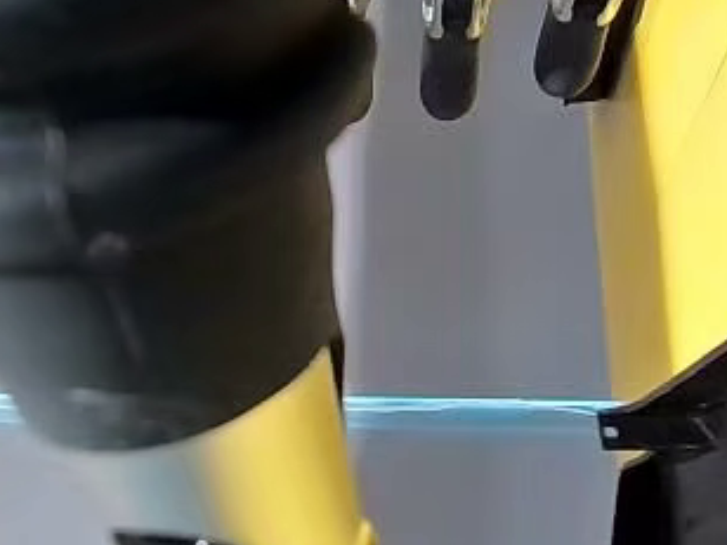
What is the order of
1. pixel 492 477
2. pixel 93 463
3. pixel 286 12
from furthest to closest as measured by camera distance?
pixel 492 477 > pixel 93 463 > pixel 286 12

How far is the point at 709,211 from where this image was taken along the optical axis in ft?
1.296

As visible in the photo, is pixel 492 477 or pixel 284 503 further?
pixel 492 477

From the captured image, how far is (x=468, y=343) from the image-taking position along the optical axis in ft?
2.804

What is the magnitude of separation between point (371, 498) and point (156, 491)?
762 mm

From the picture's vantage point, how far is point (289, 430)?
8.4 cm

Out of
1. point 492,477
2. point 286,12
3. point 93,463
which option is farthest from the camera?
point 492,477

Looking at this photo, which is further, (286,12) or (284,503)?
(284,503)

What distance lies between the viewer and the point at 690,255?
1.390 feet

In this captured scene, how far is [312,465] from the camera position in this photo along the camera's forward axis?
0.295 ft

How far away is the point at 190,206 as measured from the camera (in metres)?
0.063

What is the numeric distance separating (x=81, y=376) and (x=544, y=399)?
0.785 meters

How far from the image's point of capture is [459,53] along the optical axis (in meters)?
0.171

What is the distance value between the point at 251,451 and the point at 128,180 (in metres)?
0.036

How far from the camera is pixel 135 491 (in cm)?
8.5

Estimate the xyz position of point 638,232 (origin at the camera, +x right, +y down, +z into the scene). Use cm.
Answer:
(22.0, -3.2, 55.4)

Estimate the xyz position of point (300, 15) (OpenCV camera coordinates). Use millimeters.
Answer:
(-5, -22, 60)

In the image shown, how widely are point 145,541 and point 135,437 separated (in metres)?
0.019

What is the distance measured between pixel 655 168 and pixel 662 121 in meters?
0.037

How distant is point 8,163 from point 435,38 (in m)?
0.126

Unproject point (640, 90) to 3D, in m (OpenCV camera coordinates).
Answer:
(0.224, -0.146, 0.554)

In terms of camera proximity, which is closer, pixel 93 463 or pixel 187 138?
pixel 187 138

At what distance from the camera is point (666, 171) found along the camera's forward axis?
0.481 meters
